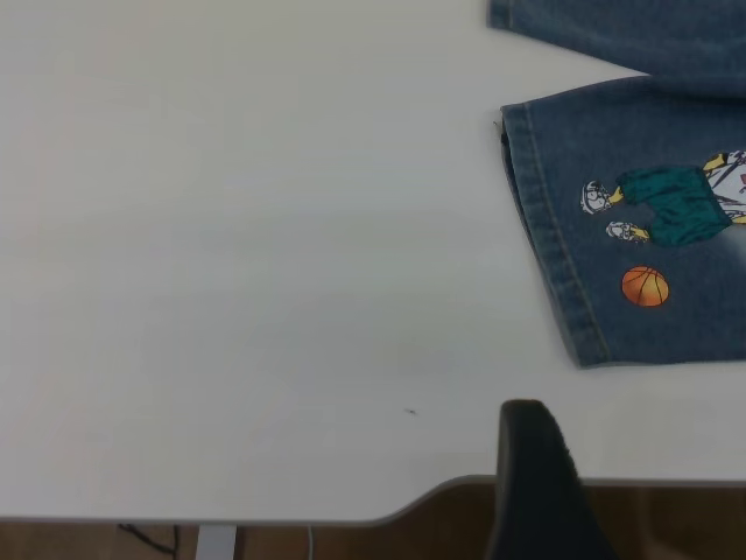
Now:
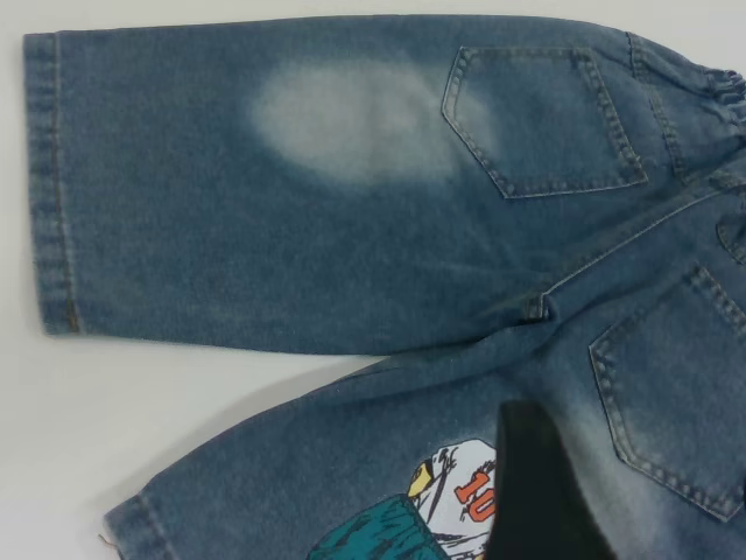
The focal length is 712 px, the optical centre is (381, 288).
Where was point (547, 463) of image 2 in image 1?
on the gripper
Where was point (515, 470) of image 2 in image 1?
on the gripper
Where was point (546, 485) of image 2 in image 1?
on the gripper
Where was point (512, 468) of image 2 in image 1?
on the gripper
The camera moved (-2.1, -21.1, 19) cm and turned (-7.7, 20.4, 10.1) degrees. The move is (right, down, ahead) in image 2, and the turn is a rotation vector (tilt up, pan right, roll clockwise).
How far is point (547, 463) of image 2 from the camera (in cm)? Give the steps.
In image 1: it moves with the camera, so can't triangulate
Depth by eye ≈ 10.2 cm
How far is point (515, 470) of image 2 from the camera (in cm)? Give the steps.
In image 1: it moves with the camera, so can't triangulate
Depth by eye ≈ 10.1 cm
